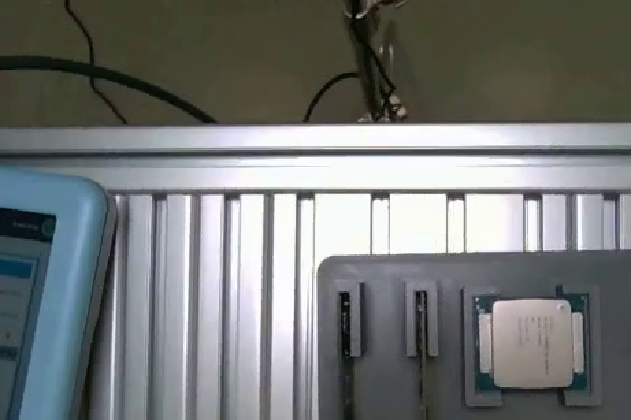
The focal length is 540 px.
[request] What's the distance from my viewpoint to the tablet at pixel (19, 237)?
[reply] 25.9 centimeters
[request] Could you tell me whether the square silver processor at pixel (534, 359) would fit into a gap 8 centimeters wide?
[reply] yep
